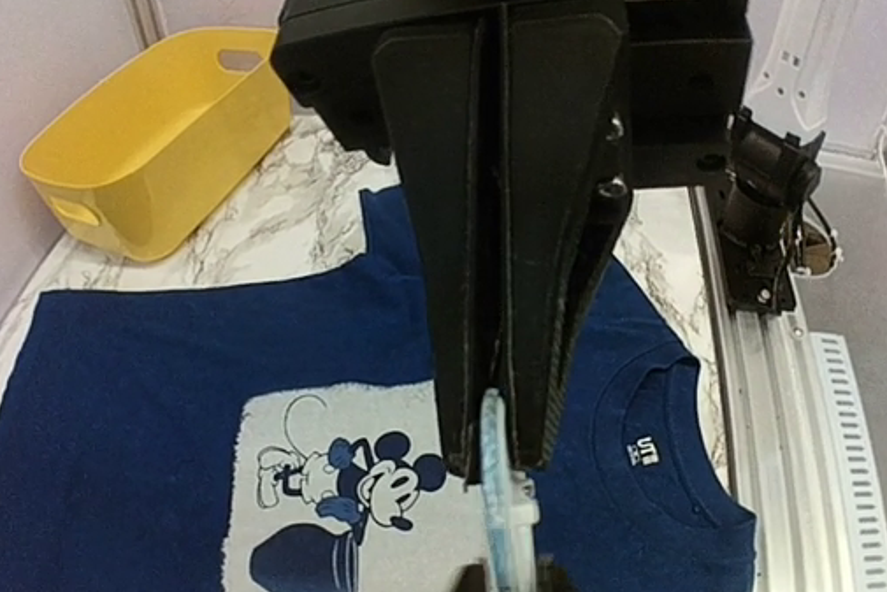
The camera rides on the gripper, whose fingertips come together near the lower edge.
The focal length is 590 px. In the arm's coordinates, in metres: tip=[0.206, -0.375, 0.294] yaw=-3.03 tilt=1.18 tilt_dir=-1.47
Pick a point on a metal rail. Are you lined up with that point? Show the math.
Metal rail: pixel (778, 427)
Spot straight below the gripper: (513, 588)
Gap right in the image ≈ 0.221 m
Gap up in the image ≈ 0.182 m
Image right, in the arm's axes = (cos(yaw), sin(yaw)) = (cos(-3.03), sin(-3.03)) = (-0.994, -0.111)
Image up, in the arm's axes = (-sin(yaw), cos(yaw)) = (0.111, -0.994)
Move = gap right * image right + gap up * image up = 0.221 * (-0.994, -0.111) + 0.182 * (0.111, -0.994) = (-0.199, -0.205) m
Target = tip + move = (0.206, -0.375) + (-0.199, -0.205) = (0.007, -0.580) m
Distance to move = sqrt((-0.199)^2 + (-0.205)^2) = 0.286 m
Lined up (within 0.02 m)? 0.286 >= 0.02, so no
